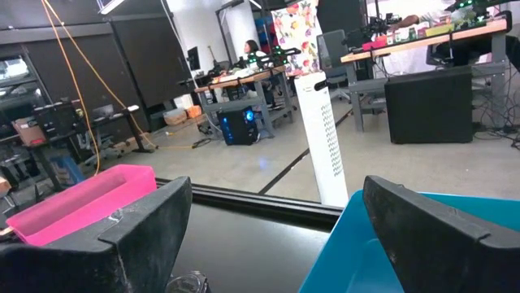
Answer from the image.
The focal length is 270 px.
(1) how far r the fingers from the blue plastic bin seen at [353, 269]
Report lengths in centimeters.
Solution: The distance separating the blue plastic bin seen at [353, 269] from the fingertips is 22.6 cm.
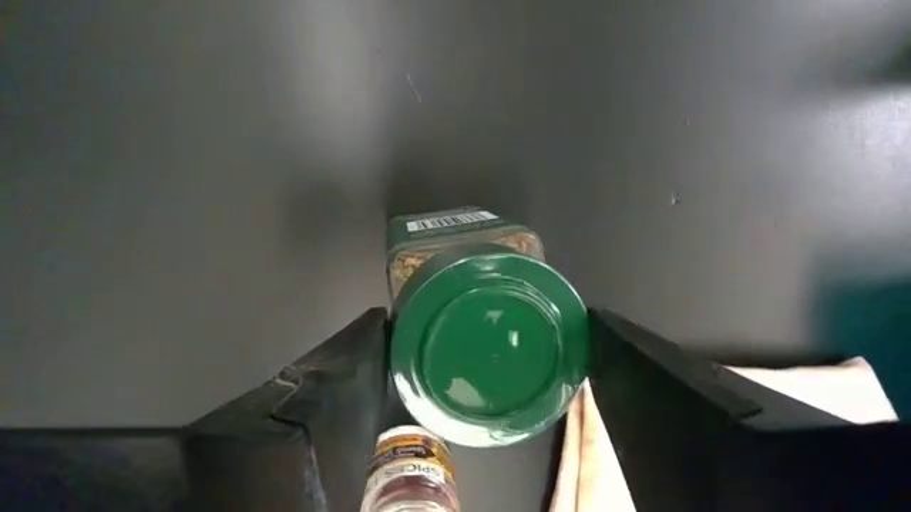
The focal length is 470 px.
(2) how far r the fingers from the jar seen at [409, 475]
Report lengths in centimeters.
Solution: The distance separating the jar seen at [409, 475] from the fingertips is 10.5 cm.
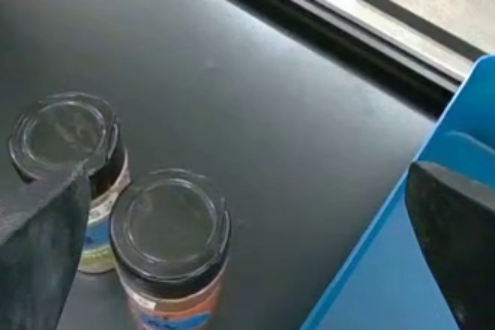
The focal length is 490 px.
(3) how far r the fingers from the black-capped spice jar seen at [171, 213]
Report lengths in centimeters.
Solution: The distance separating the black-capped spice jar seen at [171, 213] from the fingertips is 7.4 cm.
